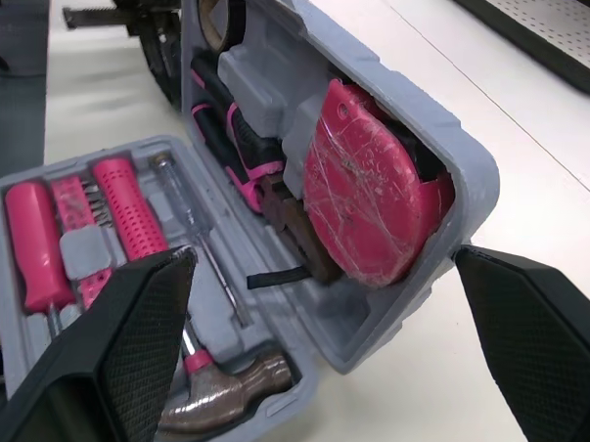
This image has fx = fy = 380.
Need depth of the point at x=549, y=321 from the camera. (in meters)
That's 0.064 meters.
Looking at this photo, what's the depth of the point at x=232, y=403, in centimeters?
Estimated at 16.5 centimeters.
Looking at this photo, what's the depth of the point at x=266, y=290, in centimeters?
Close to 19.4 centimeters.
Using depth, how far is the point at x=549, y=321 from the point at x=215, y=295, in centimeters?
roughly 16.1 centimeters
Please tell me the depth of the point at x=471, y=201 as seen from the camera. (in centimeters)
The point at x=471, y=201 sits about 9.3 centimeters away.
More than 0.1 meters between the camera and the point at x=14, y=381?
yes
